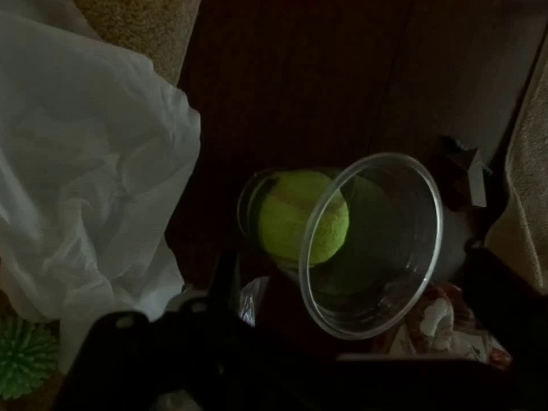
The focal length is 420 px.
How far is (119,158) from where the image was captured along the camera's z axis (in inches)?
7.77

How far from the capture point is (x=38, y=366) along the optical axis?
200 mm

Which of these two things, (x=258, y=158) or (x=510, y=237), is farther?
(x=510, y=237)

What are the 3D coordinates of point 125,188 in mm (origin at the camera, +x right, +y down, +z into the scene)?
(-71, -8, 200)

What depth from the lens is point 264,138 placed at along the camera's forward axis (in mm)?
282

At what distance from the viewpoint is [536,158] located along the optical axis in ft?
1.520

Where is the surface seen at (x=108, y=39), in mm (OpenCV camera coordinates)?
(-79, -79, 201)

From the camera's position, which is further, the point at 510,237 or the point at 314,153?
the point at 510,237

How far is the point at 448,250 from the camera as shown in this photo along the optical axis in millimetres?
414

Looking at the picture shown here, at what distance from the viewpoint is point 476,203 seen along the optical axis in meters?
0.395

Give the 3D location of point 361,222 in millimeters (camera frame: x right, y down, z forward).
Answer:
(56, 11, 266)

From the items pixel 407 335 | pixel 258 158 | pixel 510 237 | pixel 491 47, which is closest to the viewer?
pixel 258 158

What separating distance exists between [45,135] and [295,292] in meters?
0.209

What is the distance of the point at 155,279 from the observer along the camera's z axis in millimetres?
219

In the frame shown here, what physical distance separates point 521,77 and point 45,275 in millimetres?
451

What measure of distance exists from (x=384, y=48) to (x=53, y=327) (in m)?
0.289

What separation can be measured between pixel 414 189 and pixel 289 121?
10.2 cm

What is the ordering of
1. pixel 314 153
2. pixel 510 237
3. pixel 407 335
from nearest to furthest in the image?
pixel 314 153, pixel 407 335, pixel 510 237

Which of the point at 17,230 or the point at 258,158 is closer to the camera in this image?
the point at 17,230

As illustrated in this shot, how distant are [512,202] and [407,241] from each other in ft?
0.840

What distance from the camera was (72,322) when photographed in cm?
20.0

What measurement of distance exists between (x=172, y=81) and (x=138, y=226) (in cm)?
8.4

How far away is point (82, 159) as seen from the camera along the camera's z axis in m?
0.188
